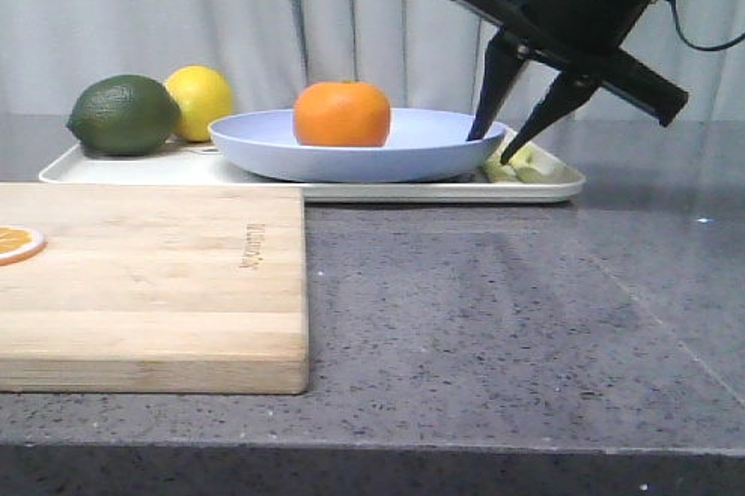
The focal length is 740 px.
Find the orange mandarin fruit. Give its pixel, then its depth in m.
(325, 113), 0.532 m
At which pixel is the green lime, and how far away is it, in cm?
(119, 114), 58.6 cm
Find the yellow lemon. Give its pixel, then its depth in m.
(203, 96), 0.643 m
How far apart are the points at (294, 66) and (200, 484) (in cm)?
64.6
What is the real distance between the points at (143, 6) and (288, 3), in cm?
15.4
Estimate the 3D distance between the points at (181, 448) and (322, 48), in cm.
65.3
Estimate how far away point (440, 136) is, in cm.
62.8
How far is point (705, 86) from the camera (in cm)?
84.0
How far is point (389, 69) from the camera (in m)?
0.802
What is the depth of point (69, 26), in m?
0.822
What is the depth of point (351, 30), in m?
0.797
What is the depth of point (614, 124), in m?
0.827
